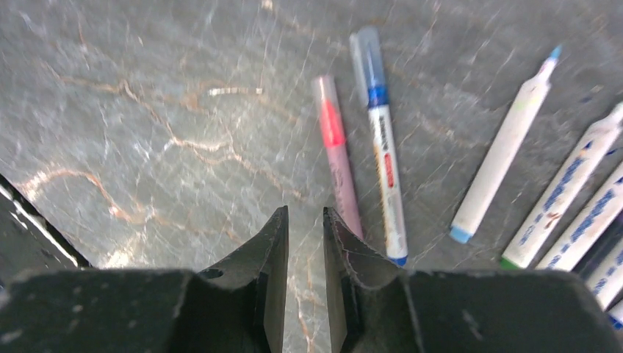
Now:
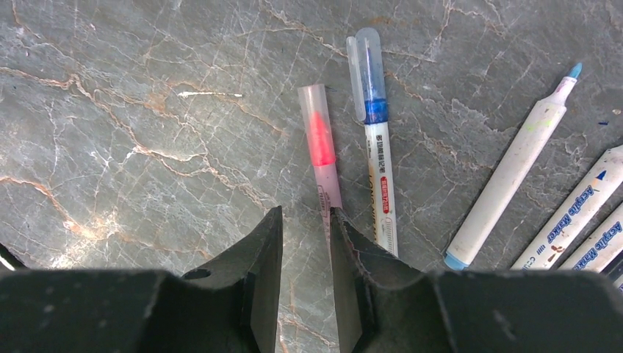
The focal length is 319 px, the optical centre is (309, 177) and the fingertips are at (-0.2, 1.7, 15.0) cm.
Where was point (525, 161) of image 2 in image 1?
[517, 136]
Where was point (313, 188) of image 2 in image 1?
[325, 169]
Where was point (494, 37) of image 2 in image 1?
[478, 29]
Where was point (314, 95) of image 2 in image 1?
[323, 86]
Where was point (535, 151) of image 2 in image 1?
[526, 127]
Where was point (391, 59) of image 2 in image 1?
[389, 53]
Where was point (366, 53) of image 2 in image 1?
[367, 47]
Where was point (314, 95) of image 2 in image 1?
[323, 85]
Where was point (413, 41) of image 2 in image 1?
[407, 36]
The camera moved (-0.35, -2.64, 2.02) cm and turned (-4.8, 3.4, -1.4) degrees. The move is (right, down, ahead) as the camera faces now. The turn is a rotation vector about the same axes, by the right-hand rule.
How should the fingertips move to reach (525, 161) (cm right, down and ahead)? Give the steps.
In image 1: (517, 136)
Lens distortion: small
Corrected for the turn = (517, 136) rotated by (4.8, -3.4, 1.4) degrees = (495, 115)
Parallax in y = 115 − 161 = -46 px
Pixels from centre = 115 − 177 = -62 px
Depth = (focal length × move down − pixels from centre × move ahead) ÷ parallax = (319 × (-2.64) − (-62) × 2.02) ÷ (-46) = (-842.16 − (-125.24)) ÷ (-46) = -716.92 ÷ (-46) = 15.6 cm
Right of the camera = (x − centre x) × depth ÷ focal length = (525 − 309) × 15.6 ÷ 319 = 10.6 cm
Down from the camera = (y − centre y) × depth ÷ focal length = (161 − 177) × 15.6 ÷ 319 = -0.8 cm
Offset = (right, down, depth) − fingertips = (10.6, -0.8, 15.6) − (-0.2, 1.7, 15.0) = (10.8, -2.5, 0.6) cm
Between the fingers? no
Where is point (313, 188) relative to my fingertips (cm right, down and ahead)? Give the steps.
In image 1: (325, 169)
Lens distortion: small
Corrected for the turn = (325, 169) rotated by (4.8, -3.4, 1.4) degrees = (307, 142)
Parallax in y = 142 − 188 = -46 px
Pixels from centre = 142 − 177 = -35 px
Depth = (focal length × move down − pixels from centre × move ahead) ÷ parallax = (319 × (-2.64) − (-35) × 2.02) ÷ (-46) = (-842.16 − (-70.7)) ÷ (-46) = -771.46 ÷ (-46) = 16.8 cm
Right of the camera = (x − centre x) × depth ÷ focal length = (313 − 309) × 16.8 ÷ 319 = 0.2 cm
Down from the camera = (y − centre y) × depth ÷ focal length = (188 − 177) × 16.8 ÷ 319 = 0.6 cm
Offset = (right, down, depth) − fingertips = (0.2, 0.6, 16.8) − (-0.2, 1.7, 15.0) = (0.4, -1.1, 1.8) cm
Between the fingers? no
